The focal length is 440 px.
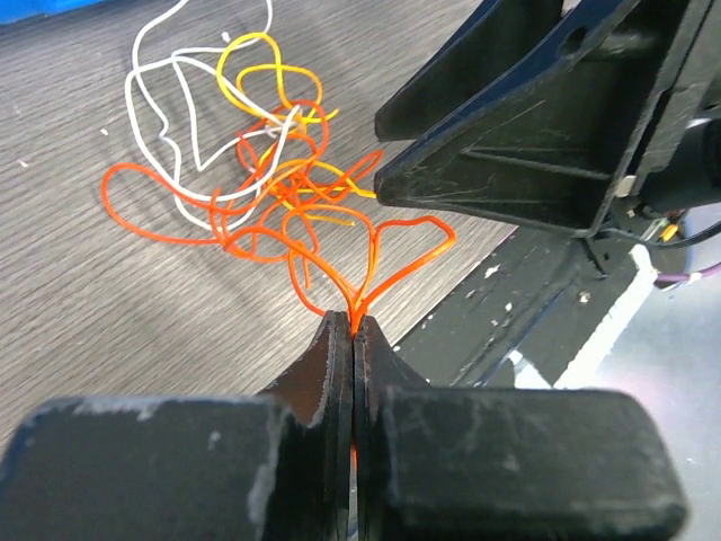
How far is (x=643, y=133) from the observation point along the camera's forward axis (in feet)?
0.486

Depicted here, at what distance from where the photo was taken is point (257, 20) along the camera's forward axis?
0.237m

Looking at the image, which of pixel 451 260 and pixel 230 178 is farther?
pixel 451 260

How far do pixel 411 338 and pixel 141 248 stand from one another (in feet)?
0.504

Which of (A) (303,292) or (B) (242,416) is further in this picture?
(A) (303,292)

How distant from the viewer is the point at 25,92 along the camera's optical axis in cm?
18.5

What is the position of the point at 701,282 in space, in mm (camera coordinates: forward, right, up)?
(425, 330, -9)

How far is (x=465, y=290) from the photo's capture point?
28.7cm

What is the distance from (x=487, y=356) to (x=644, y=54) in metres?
0.204

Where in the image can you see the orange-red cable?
(372, 265)

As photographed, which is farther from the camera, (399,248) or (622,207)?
(622,207)

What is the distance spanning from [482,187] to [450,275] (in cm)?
12.3

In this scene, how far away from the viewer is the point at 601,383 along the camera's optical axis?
0.341 meters

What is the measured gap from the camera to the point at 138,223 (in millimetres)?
201

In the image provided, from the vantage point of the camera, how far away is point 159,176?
0.206 metres

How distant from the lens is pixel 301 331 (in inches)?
9.15

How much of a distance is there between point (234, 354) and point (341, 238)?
0.085m

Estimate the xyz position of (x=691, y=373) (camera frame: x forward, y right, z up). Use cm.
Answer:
(40.1, 30.2, -9.2)
